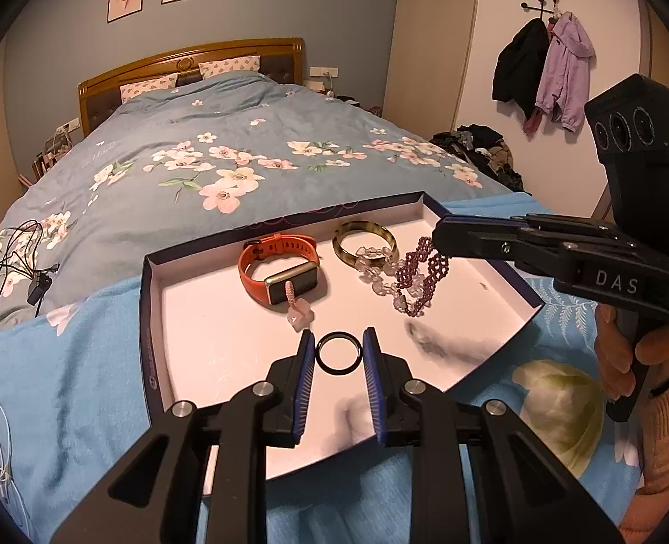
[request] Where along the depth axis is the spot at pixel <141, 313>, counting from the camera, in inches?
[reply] 5.9 inches
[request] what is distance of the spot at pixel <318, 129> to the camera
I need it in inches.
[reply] 33.6 inches
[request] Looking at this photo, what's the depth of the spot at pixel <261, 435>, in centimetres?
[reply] 6.4 centimetres
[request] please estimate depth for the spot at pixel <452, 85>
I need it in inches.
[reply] 58.4 inches
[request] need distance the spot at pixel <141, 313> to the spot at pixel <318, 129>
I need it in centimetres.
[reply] 88.4 centimetres
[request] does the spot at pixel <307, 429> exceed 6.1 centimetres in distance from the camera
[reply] yes
